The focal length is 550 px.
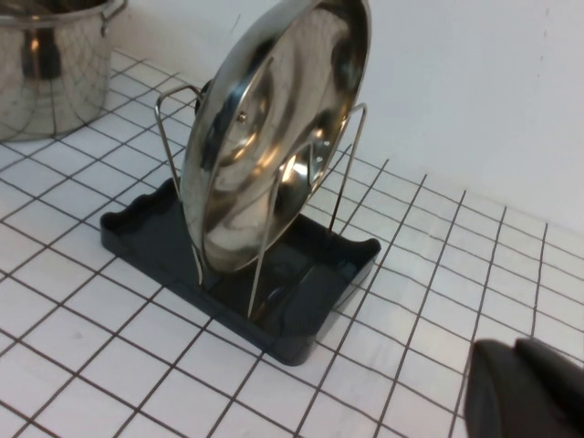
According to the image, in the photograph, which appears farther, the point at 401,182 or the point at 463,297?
the point at 401,182

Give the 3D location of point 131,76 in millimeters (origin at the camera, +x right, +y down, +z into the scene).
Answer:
(-193, -190, 681)

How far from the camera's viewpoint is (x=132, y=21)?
2.309 ft

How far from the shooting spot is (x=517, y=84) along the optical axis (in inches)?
22.69

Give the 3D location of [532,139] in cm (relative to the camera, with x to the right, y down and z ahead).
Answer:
(26.1, -9.9, 60.2)

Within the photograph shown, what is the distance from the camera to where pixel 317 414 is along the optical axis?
0.39 m

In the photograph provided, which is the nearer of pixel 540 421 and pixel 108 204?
pixel 540 421

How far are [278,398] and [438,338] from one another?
0.518 ft

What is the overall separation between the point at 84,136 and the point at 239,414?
1.122 feet

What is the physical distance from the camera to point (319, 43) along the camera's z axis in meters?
0.39

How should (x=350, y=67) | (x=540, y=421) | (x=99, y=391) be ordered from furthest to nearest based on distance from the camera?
(x=350, y=67) > (x=99, y=391) > (x=540, y=421)

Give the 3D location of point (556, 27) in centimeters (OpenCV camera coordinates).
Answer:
(25.4, -19.5, 53.4)

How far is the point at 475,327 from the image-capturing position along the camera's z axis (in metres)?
0.49

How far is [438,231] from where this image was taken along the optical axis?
58.6 cm

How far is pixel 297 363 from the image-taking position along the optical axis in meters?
0.41

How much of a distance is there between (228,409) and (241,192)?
0.16 meters

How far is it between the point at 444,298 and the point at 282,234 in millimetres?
161

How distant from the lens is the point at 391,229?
0.57 metres

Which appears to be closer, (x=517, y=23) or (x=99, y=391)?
(x=99, y=391)

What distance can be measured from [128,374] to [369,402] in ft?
0.57

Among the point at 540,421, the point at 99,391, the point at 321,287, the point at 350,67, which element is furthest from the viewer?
the point at 321,287

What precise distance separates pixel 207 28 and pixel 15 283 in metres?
0.40

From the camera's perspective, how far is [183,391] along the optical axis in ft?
1.25
